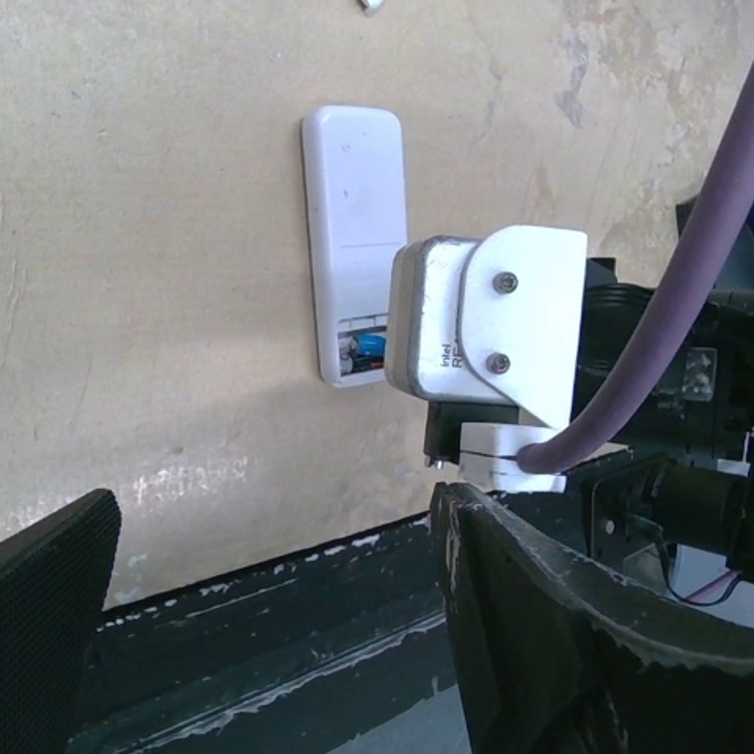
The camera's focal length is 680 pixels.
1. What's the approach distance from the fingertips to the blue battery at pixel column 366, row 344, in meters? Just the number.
0.159
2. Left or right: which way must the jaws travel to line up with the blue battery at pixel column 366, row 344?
right
